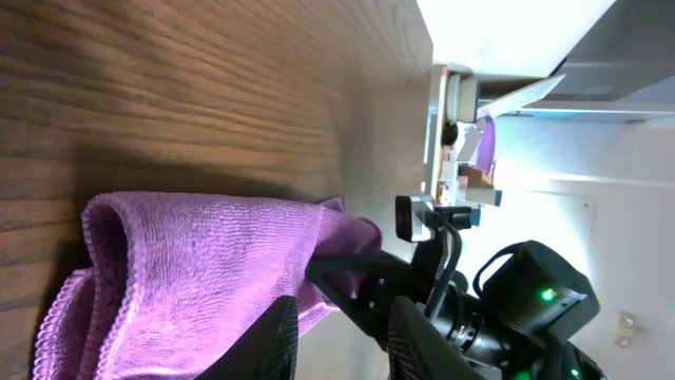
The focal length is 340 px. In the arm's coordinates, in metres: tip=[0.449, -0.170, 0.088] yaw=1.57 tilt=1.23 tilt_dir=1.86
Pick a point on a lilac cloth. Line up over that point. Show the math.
Lilac cloth: pixel (200, 257)
Where the gripper would land: (141, 270)
Gap right in the picture ≈ 0.031 m
Gap up in the picture ≈ -0.006 m, after correcting for the viewing angle (in raw pixels, the point is above the landing spot)
Picture right, in the arm's axes = (cos(yaw), sin(yaw)) = (cos(1.57), sin(1.57)) = (0.001, 1.000)
Picture up, in the arm's axes = (-sin(yaw), cos(yaw)) = (-1.000, 0.001)
Move = gap right * picture right + gap up * picture up = 0.031 * (0.001, 1.000) + (-0.006) * (-1.000, 0.001) = (0.006, 0.031) m
Target = tip + move = (0.449, -0.170) + (0.006, 0.031) = (0.455, -0.139) m
Length of the move = sqrt(0.006^2 + 0.031^2) = 0.032 m
Already lined up (within 0.02 m)? 0.032 >= 0.02, so no
